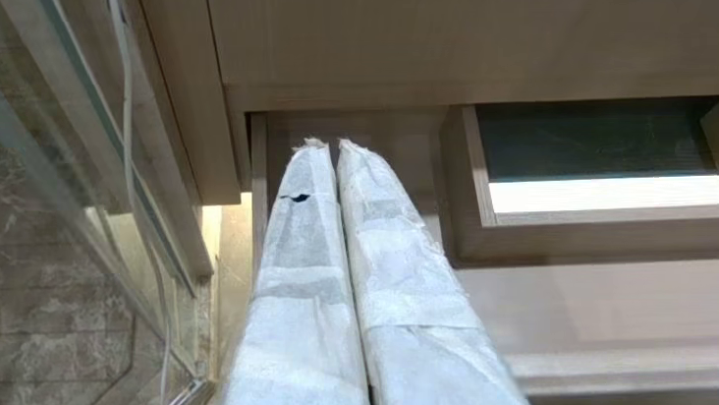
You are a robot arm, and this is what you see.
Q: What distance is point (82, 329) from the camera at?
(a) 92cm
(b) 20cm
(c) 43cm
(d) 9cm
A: a
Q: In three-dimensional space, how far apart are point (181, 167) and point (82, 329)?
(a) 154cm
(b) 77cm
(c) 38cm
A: c
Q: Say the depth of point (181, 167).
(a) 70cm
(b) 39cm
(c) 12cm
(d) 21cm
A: a
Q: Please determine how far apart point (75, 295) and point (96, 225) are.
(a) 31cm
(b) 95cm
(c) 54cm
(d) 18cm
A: c
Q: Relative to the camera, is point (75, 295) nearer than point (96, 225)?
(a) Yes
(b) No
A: b
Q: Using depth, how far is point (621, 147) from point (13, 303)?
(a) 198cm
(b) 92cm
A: b
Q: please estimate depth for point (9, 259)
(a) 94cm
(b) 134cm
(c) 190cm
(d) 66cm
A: a
